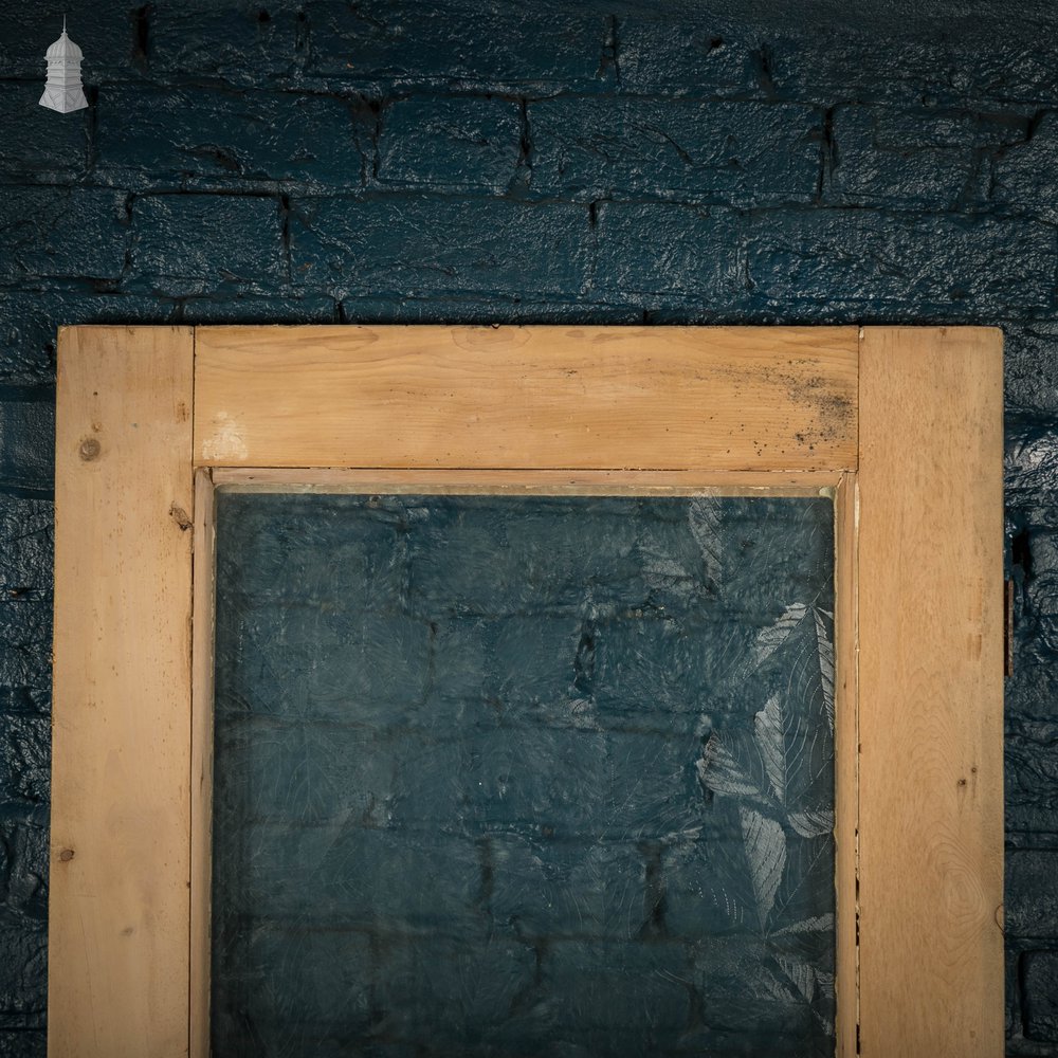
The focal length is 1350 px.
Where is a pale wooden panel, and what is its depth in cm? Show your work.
Position in the image: (528, 400)
Opposite edges: (200, 395), (851, 400)
Size in pixels = sqrt((851 - 200)**2 + (400 - 395)**2) = 651 px
True size ~ 48.9 cm
Depth = focal length * true size / size in pixels = 1350 * 48.9 / 651 = 101.4 cm
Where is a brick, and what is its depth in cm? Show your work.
Position in the image: (487, 312)
Opposite edges: (344, 312), (640, 312)
Size in pixels = 640 - 344 = 296 px
True size ~ 22.7 cm
Depth = focal length * true size / size in pixels = 1350 * 22.7 / 296 = 103.5 cm
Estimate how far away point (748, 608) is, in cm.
104.0
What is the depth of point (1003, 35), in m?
1.04
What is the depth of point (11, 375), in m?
1.04
